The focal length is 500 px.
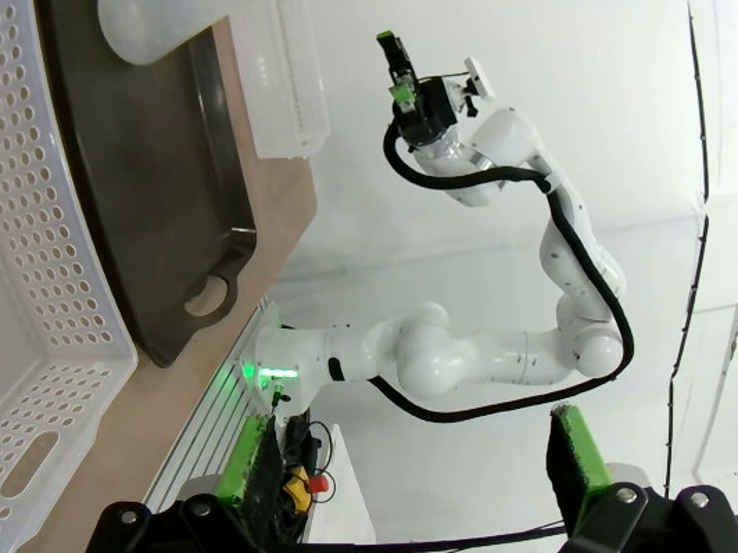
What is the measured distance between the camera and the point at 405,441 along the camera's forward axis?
2141mm

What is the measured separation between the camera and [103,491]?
324mm

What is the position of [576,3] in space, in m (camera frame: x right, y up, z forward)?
(0.595, 0.797, 1.228)

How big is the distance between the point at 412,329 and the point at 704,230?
4.009 feet

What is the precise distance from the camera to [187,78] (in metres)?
0.527

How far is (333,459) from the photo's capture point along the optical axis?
1376 millimetres

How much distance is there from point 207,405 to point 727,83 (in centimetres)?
168.1

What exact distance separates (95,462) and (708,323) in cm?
207.1

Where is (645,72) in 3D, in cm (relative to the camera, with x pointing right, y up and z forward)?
(83.3, 61.9, 127.8)

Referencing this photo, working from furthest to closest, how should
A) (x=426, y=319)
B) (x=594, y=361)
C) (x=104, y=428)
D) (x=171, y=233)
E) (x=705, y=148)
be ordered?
(x=705, y=148)
(x=426, y=319)
(x=594, y=361)
(x=171, y=233)
(x=104, y=428)

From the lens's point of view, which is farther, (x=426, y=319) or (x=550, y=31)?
(x=550, y=31)

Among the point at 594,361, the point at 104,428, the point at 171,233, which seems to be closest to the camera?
the point at 104,428

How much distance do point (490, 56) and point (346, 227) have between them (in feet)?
2.488

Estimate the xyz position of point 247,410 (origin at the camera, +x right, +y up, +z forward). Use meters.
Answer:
(-0.244, -0.268, 0.963)

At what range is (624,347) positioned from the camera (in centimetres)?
71.7

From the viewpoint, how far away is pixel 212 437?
804 millimetres

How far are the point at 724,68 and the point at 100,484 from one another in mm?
1780

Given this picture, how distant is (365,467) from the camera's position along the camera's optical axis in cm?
225.4

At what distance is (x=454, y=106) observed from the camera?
2.275 ft

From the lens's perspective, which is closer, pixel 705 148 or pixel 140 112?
pixel 140 112

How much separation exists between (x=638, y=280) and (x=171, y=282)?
164.4 centimetres

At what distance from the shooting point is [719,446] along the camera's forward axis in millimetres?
2043

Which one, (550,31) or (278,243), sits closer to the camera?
(278,243)
